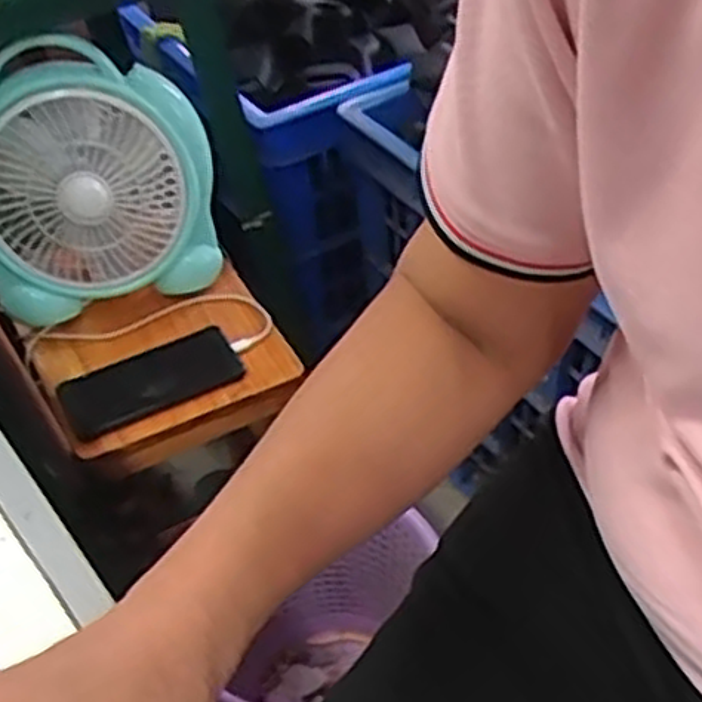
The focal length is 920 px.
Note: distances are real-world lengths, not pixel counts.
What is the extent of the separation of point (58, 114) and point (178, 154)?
10.9 centimetres

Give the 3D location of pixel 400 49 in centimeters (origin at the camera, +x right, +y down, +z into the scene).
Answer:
(7.3, -40.8, 136.2)

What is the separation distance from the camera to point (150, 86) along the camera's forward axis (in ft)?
2.992

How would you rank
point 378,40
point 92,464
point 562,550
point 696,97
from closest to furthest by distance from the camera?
point 696,97 → point 562,550 → point 92,464 → point 378,40

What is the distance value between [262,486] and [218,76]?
39.42 inches

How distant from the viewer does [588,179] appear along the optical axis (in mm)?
287

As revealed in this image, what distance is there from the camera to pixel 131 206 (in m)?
0.910

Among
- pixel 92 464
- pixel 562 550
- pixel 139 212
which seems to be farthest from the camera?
pixel 139 212

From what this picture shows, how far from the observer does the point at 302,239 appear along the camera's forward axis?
1204 mm

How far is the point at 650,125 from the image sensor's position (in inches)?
10.34

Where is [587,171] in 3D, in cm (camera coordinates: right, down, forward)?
(7.1, -5.2, 28.5)

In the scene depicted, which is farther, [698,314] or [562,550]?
[562,550]

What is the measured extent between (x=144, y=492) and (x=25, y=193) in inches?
11.49

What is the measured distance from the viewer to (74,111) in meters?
0.880

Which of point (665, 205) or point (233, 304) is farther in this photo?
point (233, 304)

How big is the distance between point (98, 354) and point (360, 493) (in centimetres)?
62.3

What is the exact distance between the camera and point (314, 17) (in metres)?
1.349

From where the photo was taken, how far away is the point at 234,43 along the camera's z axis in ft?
4.187

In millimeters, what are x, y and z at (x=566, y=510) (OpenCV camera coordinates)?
(106, 79, 442)

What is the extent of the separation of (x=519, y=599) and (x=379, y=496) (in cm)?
12.0

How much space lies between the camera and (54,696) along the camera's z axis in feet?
0.809

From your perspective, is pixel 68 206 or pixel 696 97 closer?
pixel 696 97

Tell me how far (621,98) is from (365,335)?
0.168 meters
